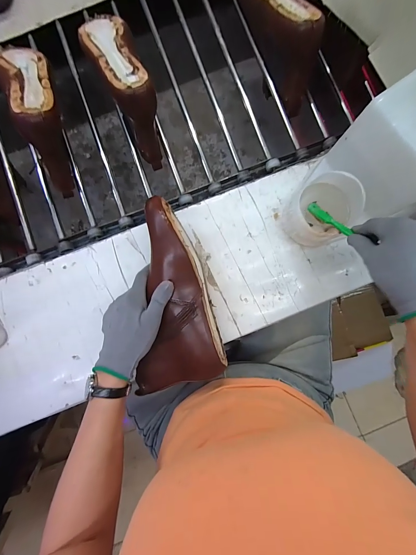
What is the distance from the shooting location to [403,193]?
1.074 feet

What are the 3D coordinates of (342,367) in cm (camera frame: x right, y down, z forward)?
(62.4, 41.8, 119.2)

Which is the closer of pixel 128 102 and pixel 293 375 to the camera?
pixel 128 102

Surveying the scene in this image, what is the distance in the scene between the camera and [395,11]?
361mm

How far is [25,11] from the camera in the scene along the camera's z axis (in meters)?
0.506

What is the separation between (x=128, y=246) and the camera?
42.7 centimetres

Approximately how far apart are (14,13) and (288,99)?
1.849 feet

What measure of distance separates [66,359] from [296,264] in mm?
400

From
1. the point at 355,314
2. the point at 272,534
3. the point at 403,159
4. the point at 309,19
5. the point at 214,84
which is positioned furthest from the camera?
the point at 355,314

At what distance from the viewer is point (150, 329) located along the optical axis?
1.073ft

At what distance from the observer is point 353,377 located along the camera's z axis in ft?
3.825

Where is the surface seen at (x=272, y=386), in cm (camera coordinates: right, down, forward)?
(9.4, 15.9, 37.6)

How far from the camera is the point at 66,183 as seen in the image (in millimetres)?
465

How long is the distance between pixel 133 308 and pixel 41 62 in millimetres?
454

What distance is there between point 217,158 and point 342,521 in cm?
66.5

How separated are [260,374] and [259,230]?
237 millimetres

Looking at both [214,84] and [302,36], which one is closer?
[302,36]

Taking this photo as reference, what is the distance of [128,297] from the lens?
0.342m

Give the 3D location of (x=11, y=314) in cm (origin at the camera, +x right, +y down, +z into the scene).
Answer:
(-31.7, 6.0, 41.5)

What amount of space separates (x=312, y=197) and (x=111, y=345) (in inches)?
14.55

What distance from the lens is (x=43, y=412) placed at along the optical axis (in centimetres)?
40.4

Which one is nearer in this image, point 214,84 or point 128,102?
point 128,102

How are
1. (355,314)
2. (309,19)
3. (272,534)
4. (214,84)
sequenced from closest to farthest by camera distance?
(272,534) < (309,19) < (214,84) < (355,314)
